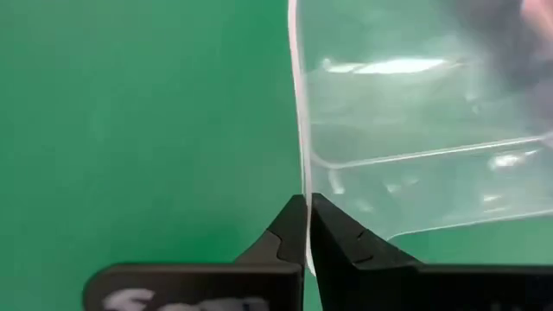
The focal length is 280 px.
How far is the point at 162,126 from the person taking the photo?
15.2cm

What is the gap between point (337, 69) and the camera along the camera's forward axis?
0.618 feet

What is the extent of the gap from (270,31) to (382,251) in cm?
16.9

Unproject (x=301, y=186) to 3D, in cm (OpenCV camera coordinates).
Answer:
(1.4, 1.8, 17.1)

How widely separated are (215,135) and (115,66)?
65mm

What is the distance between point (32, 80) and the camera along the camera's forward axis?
0.445ft

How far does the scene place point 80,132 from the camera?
138mm

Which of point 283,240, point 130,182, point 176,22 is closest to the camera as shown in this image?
point 283,240

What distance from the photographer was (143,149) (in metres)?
0.15

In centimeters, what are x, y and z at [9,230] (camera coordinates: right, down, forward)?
(-11.5, 3.2, 12.0)

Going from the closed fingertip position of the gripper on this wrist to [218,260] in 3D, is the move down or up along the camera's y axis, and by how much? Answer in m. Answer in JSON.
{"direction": "down", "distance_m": 0.035}

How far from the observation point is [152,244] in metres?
0.14

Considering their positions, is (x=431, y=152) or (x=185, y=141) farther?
(x=431, y=152)

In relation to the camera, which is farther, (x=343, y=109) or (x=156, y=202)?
(x=343, y=109)

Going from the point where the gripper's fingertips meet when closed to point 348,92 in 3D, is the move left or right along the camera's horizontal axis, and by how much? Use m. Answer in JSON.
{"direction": "right", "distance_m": 0.037}

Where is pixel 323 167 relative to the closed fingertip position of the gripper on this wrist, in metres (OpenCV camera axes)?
(0.019, -0.012, 0.071)

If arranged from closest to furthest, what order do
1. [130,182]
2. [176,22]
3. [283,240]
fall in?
1. [283,240]
2. [130,182]
3. [176,22]

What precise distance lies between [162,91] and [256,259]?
128mm

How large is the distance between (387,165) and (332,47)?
0.09 meters

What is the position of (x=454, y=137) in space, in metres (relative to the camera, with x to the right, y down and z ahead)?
(0.121, -0.013, 0.191)

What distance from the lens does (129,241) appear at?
5.27 inches

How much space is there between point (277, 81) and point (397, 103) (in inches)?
3.22

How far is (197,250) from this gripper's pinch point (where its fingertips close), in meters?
0.07

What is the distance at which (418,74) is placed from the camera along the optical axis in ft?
0.63

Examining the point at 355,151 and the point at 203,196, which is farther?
the point at 355,151

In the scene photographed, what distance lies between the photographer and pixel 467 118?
0.635 feet

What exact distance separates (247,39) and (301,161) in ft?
0.29
